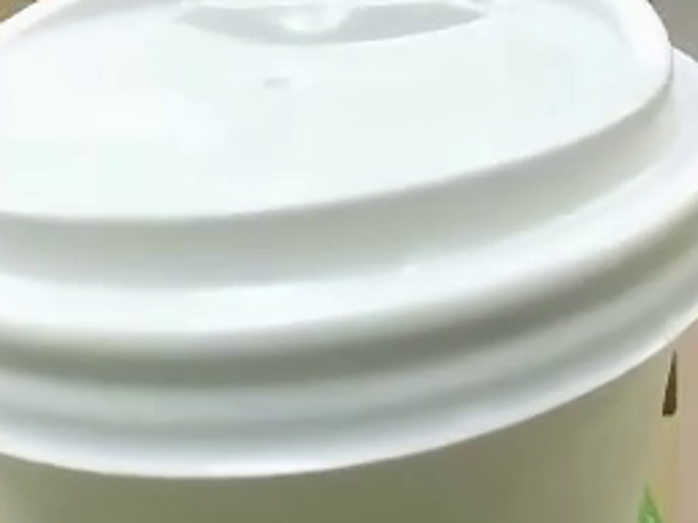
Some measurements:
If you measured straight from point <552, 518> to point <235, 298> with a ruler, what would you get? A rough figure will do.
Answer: roughly 3 cm
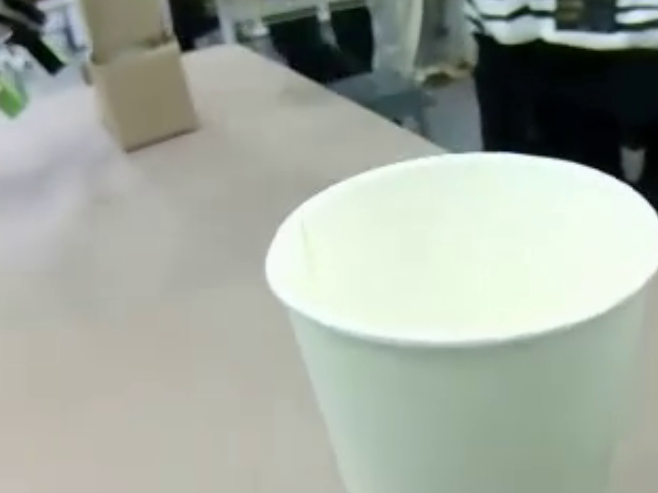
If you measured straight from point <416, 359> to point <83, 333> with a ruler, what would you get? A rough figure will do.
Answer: roughly 38 cm
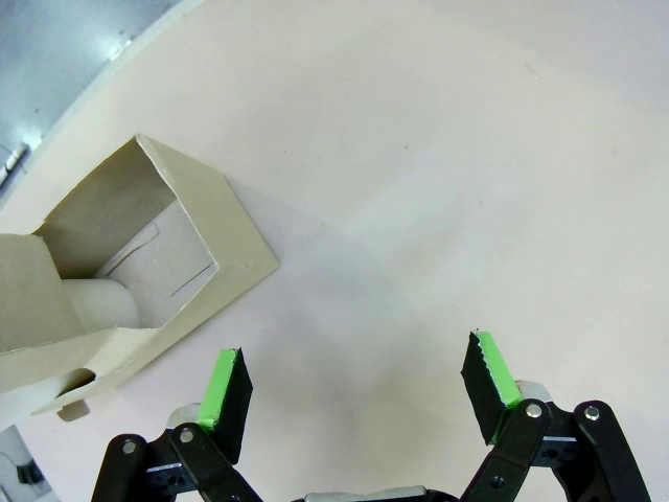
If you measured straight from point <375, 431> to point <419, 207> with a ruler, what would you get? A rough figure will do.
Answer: roughly 15 cm
